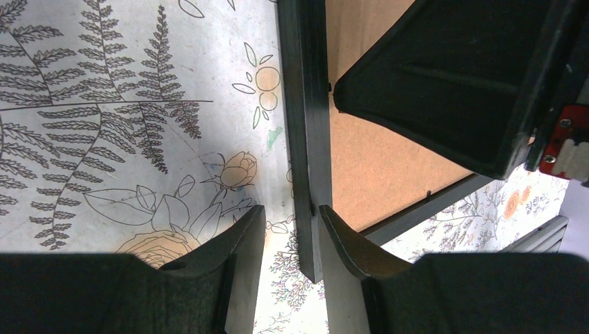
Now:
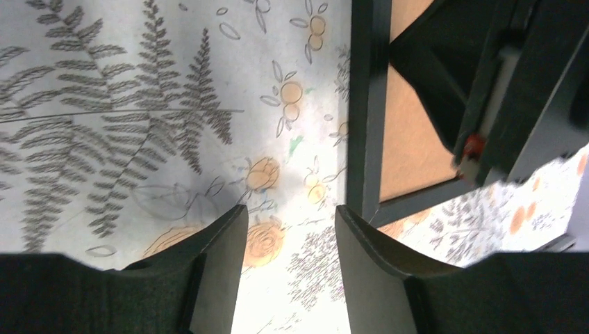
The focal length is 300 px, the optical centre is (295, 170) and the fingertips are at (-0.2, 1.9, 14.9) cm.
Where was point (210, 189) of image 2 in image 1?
[179, 189]
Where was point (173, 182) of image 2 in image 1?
[135, 184]
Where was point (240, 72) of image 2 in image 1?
[206, 57]
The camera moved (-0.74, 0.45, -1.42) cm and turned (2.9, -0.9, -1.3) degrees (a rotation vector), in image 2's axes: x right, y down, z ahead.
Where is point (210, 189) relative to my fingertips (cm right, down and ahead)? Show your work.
Same point in image 1: (179, 189)
Lens distortion: small
With the camera's turn undone = (179, 189) rotated by (-2.9, 0.9, 1.3) degrees = (183, 202)
Disparity in x = 183 - 210 = -27 px
Pixels from centre = 183 - 295 = -112 px
Depth = (focal length · move right - pixels from centre · move ahead) / disparity = (300 · (-0.74) - (-112) · (-1.42)) / (-27) = (-222 - 159.04) / (-27) = -381.04 / (-27) = 14.1 cm
Right of the camera = (x - centre x) · depth / focal length = (210 - 295) · 14.1 / 300 = -4.0 cm
Down from the camera = (y - centre y) · depth / focal length = (189 - 170) · 14.1 / 300 = 0.9 cm
From the fingertips = (right, down, depth) - fingertips = (-4.0, 0.9, 14.1) - (-0.2, 1.9, 14.9) = (-3.8, -1.0, -0.8) cm
Between the fingers? maybe
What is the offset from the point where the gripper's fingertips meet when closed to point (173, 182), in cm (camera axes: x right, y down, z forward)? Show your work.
Same point in image 1: (135, 184)
Lens distortion: small
With the camera's turn undone = (135, 184) rotated by (-2.9, 0.9, 1.3) degrees = (140, 196)
Disparity in x = 140 - 173 = -33 px
Pixels from centre = 140 - 295 = -155 px
Depth = (focal length · move right - pixels from centre · move ahead) / disparity = (300 · (-0.74) - (-155) · (-1.42)) / (-33) = (-222 - 220.1) / (-33) = -442.1 / (-33) = 13.4 cm
Right of the camera = (x - centre x) · depth / focal length = (173 - 295) · 13.4 / 300 = -5.4 cm
Down from the camera = (y - centre y) · depth / focal length = (182 - 170) · 13.4 / 300 = 0.5 cm
From the fingertips = (right, down, depth) - fingertips = (-5.4, 0.5, 13.4) - (-0.2, 1.9, 14.9) = (-5.2, -1.4, -1.5) cm
Between the fingers? no
